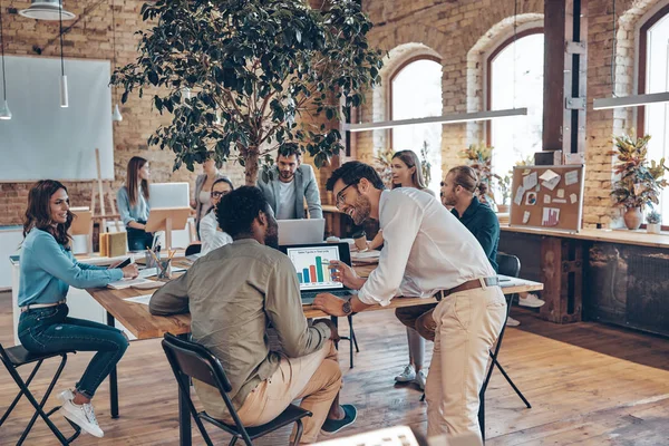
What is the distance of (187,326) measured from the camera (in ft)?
9.29

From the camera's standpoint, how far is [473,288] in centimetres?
296

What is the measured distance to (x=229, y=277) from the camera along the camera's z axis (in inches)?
102

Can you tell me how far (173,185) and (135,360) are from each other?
15.3 feet

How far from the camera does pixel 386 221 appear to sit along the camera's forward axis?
291 centimetres

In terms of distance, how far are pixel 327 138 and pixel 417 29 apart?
586 centimetres

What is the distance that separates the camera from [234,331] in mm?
2580

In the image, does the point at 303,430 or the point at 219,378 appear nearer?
the point at 219,378

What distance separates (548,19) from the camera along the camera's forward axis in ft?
21.5

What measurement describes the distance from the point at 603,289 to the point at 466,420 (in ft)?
12.5

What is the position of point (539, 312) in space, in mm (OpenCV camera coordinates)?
(1945, 853, 6559)

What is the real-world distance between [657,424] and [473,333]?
65.3 inches

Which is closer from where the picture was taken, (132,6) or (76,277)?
(76,277)

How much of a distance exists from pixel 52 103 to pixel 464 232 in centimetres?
794

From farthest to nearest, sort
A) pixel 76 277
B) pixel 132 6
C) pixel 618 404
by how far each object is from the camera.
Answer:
pixel 132 6
pixel 618 404
pixel 76 277

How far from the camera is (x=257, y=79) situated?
11.8 ft

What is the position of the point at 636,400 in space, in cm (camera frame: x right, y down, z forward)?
(185, 109, 424)

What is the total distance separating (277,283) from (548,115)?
476 centimetres

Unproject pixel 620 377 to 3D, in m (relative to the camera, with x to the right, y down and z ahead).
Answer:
(1.95, 1.05, 4.71)

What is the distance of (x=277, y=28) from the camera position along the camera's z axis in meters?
3.43

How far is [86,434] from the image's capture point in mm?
3797

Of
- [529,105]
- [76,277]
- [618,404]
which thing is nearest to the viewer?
[76,277]

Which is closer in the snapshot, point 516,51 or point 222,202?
point 222,202
